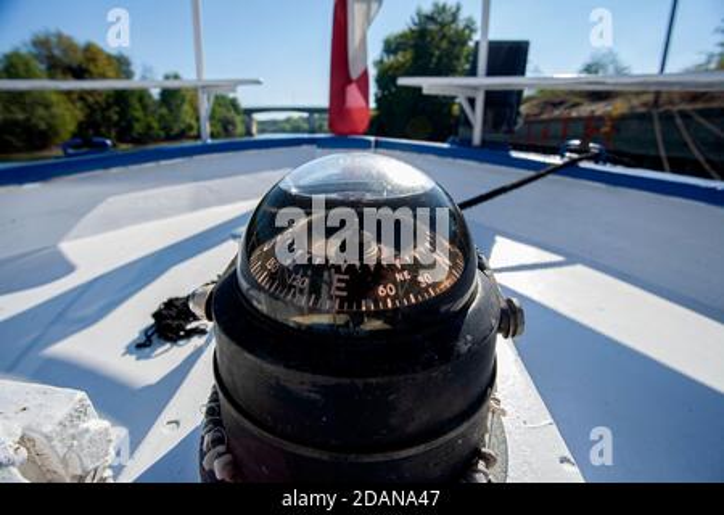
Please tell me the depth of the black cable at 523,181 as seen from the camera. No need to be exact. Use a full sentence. The distance from the camera to the black cable at 523,181 is 1.8 m.
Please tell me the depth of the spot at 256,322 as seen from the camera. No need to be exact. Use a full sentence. The distance from the camera to the spot at 256,322 is 0.8 m.
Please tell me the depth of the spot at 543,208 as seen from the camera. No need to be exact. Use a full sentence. The distance from the camera to the spot at 543,208 is 2.4 m.
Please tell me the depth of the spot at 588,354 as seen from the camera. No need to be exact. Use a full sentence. The distance from the camera to the spot at 588,354 is 1.4 m.
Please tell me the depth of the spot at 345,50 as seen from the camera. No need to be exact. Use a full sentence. The distance from the camera to the spot at 345,50 is 2.5 m.
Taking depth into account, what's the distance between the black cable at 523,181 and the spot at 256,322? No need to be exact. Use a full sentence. In the real scene, the black cable at 523,181 and the spot at 256,322 are separated by 1.3 m, point to point.
